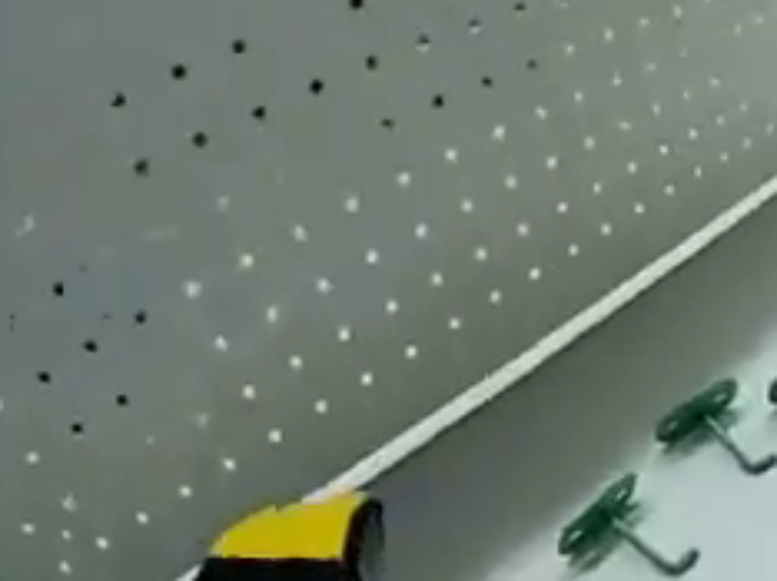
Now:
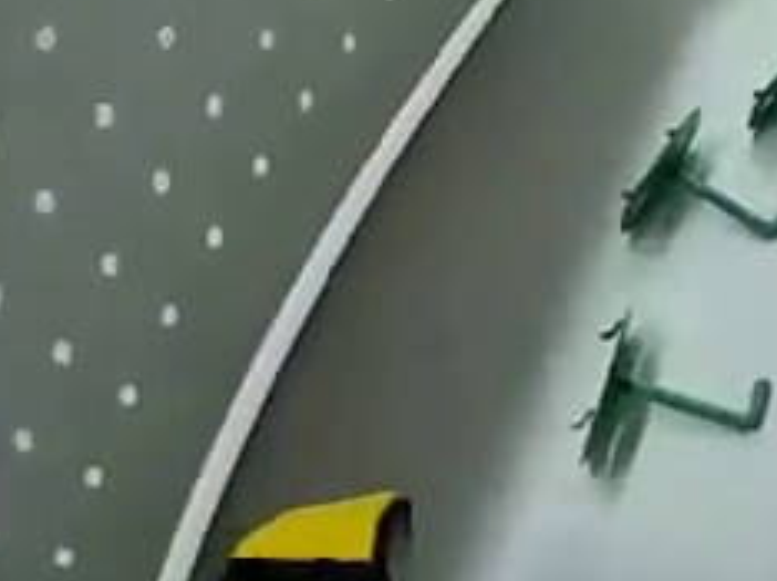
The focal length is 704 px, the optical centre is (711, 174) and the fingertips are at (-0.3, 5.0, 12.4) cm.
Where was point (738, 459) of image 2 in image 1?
out of view
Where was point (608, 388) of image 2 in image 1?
[593, 511]
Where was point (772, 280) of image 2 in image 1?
[739, 500]
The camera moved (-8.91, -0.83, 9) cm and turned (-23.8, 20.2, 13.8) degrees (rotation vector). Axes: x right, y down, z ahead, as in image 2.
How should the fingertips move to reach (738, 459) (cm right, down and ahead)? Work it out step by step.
In image 1: out of view, so can't triangulate
Estimated depth ≈ 16.9 cm
Right of the camera ≈ 0.7 cm
Down from the camera ≈ 7.3 cm
From the fingertips = (right, down, depth) − fingertips = (0.7, 7.3, 16.9) − (-0.3, 5.0, 12.4) = (1.0, 2.3, 4.5) cm
If I closed now, would that point be between the fingertips? no
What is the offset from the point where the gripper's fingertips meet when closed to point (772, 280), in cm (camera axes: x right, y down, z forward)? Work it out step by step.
In image 1: (739, 500)
Lens distortion: large, but it has little effect on this depth
Without the rotation = (739, 500) rotated by (23.8, -20.2, -13.8) degrees = (531, 207)
Shift in x = 531 − 772 = -241 px
Pixels from centre = 531 − 711 = -180 px
Depth = (focal length × move right − pixels from centre × move ahead) ÷ shift = (704 × (-8.91) − (-180) × 9) ÷ (-241) = (-6272.64 − (-1620)) ÷ (-241) = -4652.64 ÷ (-241) = 19.3 cm
Right of the camera = (x − centre x) × depth ÷ focal length = (772 − 711) × 19.3 ÷ 704 = 1.7 cm
Down from the camera = (y − centre y) × depth ÷ focal length = (280 − 174) × 19.3 ÷ 704 = 2.9 cm
From the fingertips = (right, down, depth) − fingertips = (1.7, 2.9, 19.3) − (-0.3, 5.0, 12.4) = (2.0, -2.1, 6.9) cm
If I closed now, would that point be between the fingertips? no
